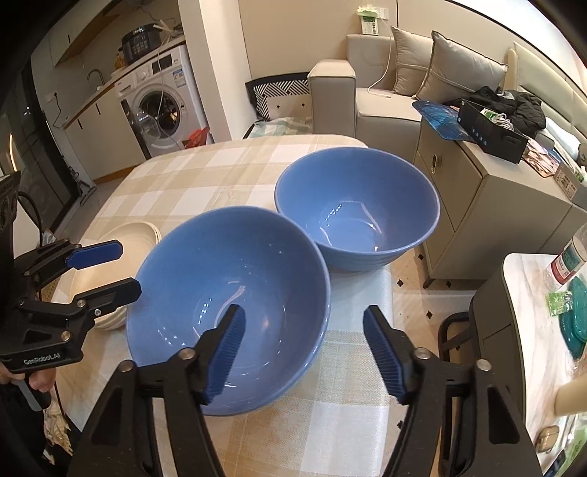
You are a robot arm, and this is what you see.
So how far away from us is the surface at (448,349) in this picture?
Maybe 20 in.
How far would I have to move to get from the surface at (282,264) to the surface at (448,349) in a straight line?
Somewhere around 24 in.
What is the true 3D distance from the surface at (304,76) to the surface at (388,352)?
Straight line: 67 in.
Compute the norm of the vector from the surface at (145,252) to the surface at (169,125).
The distance is about 49 in.
How far back from the lens is the surface at (416,351)?
3 in from the camera.
Which object has the greater depth, the surface at (145,252) or the surface at (282,264)?
The surface at (145,252) is further away.
